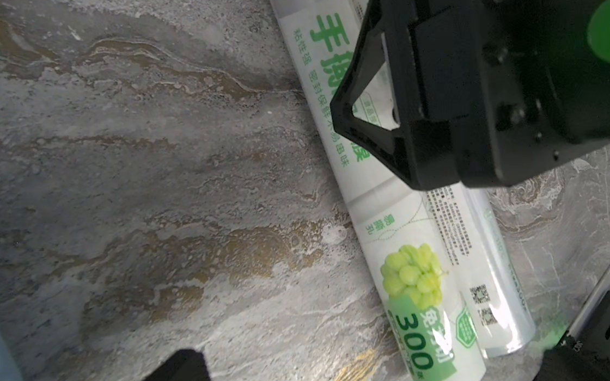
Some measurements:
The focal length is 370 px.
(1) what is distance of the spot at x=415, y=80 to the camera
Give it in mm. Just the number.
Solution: 109
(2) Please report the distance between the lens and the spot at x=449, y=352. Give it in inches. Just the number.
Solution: 7.7
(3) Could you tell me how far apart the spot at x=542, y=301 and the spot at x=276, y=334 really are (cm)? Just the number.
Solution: 22.6
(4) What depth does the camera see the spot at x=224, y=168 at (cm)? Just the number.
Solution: 21.9
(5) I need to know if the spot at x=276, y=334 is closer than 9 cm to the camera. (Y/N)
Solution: N.
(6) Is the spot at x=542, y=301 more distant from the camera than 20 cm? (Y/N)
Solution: Y.
